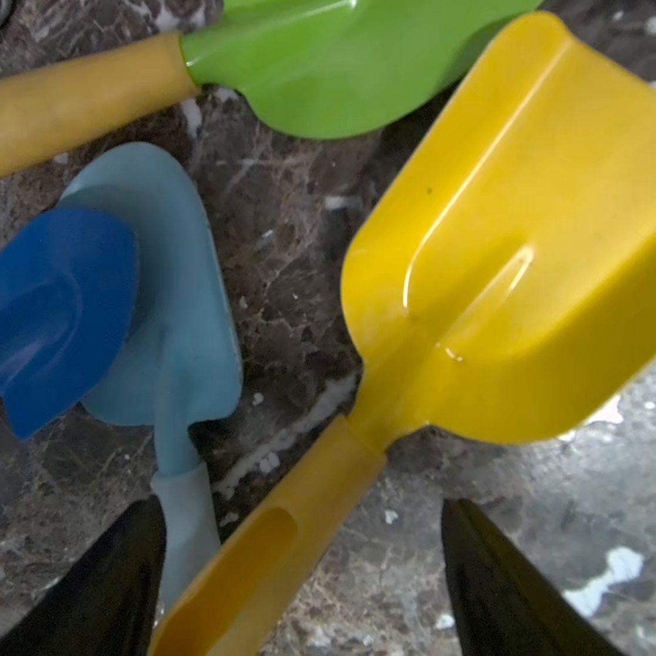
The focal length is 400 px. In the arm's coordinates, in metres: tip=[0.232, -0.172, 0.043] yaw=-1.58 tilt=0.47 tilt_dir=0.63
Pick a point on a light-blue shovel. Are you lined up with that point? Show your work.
Light-blue shovel: pixel (172, 291)
Spot straight below the gripper: (305, 505)
Error right in the image ≈ -0.046 m
Error up in the image ≈ 0.049 m
Image right, in the arm's axes = (cos(yaw), sin(yaw)) = (cos(-1.58), sin(-1.58)) = (-0.009, -1.000)
Image up, in the arm's axes = (-sin(yaw), cos(yaw)) = (1.000, -0.009)
Move = error right · image right + error up · image up = -0.046 · (-0.009, -1.000) + 0.049 · (1.000, -0.009) = (0.049, 0.046) m
Goal = tip + move = (0.232, -0.172) + (0.049, 0.046) = (0.281, -0.126) m
Length of the move = √(0.049² + 0.046²) = 0.067 m
Lined up (within 0.02 m)? 0.067 ≥ 0.02, so no
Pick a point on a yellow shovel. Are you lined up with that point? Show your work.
Yellow shovel: pixel (541, 255)
Spot straight below the gripper: (305, 505)
Error right in the image ≈ 0.055 m
Error up in the image ≈ 0.059 m
Image right, in the arm's axes = (cos(yaw), sin(yaw)) = (cos(-1.58), sin(-1.58)) = (-0.009, -1.000)
Image up, in the arm's axes = (-sin(yaw), cos(yaw)) = (1.000, -0.009)
Move = error right · image right + error up · image up = 0.055 · (-0.009, -1.000) + 0.059 · (1.000, -0.009) = (0.059, -0.056) m
Goal = tip + move = (0.232, -0.172) + (0.059, -0.056) = (0.291, -0.228) m
Length of the move = √(0.059² + (-0.056)²) = 0.081 m
Lined up (within 0.02 m)? 0.081 ≥ 0.02, so no
